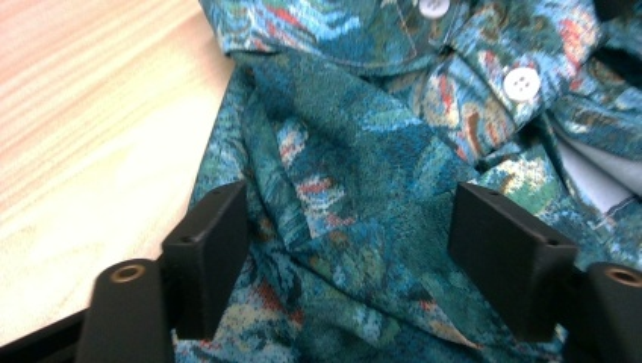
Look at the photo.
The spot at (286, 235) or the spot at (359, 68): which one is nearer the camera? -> spot at (286, 235)
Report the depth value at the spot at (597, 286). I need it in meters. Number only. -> 0.056
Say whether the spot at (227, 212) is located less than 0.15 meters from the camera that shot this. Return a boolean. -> True
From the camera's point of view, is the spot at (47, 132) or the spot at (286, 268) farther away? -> spot at (47, 132)
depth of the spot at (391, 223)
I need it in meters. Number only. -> 0.103
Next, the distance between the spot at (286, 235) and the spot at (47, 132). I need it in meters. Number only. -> 0.109
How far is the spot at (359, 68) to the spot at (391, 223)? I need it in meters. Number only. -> 0.066
